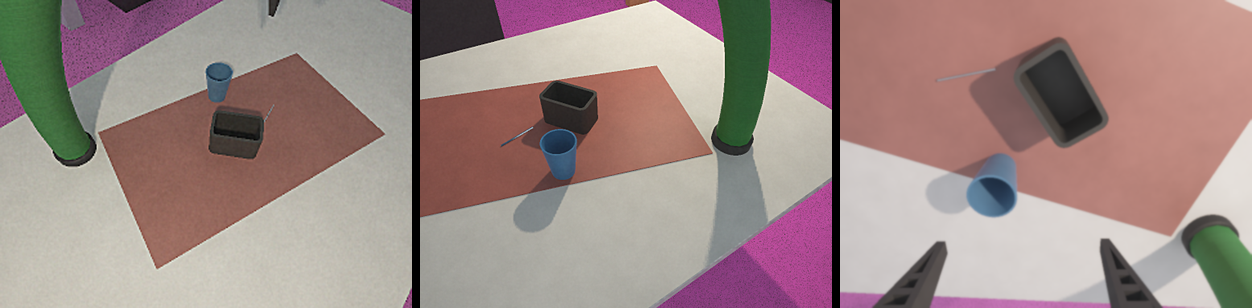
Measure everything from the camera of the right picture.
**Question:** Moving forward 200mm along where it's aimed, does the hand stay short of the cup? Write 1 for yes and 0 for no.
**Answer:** 1

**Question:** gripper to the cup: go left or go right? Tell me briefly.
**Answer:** Should be left.

